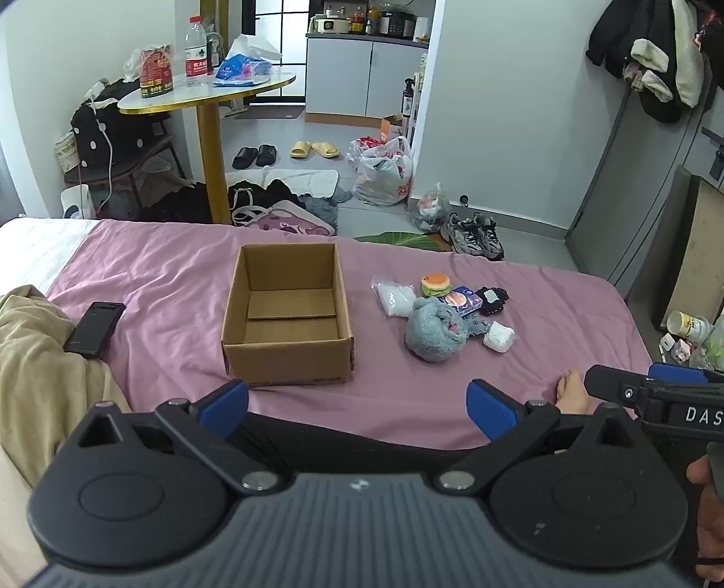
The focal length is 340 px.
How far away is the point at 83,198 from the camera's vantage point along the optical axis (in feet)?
2.809

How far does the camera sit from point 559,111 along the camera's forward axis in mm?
1048

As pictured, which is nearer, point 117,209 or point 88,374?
point 88,374

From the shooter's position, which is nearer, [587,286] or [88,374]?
[88,374]

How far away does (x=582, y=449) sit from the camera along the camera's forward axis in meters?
0.061

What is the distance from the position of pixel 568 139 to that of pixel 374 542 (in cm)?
160.0

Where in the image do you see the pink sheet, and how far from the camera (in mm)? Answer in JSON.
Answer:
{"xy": [159, 281], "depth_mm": 518}

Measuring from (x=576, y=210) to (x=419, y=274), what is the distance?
52.56 inches

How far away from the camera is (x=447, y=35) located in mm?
916

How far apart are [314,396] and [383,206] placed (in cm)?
125.8

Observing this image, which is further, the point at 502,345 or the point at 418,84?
the point at 418,84

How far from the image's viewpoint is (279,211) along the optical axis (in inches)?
48.88

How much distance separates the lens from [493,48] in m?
0.919

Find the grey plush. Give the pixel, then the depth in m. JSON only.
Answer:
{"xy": [432, 335], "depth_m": 0.427}

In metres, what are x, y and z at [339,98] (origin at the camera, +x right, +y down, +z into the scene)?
(-0.135, -1.470, 2.129)

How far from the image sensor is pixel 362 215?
145.9 cm

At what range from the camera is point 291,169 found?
5.627 ft

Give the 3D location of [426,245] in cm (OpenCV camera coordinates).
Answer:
(27.9, -22.5, 133.7)

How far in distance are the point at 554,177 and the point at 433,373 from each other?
4.398 feet
